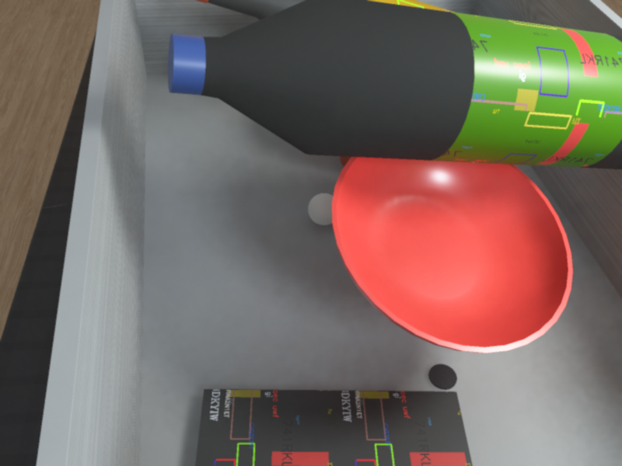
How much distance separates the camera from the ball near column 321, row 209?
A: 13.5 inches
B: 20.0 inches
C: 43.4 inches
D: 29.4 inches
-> B
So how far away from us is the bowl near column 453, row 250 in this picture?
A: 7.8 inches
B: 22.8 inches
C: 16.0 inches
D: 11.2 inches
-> C
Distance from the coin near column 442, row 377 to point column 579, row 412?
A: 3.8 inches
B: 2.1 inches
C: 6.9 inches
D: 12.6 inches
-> A
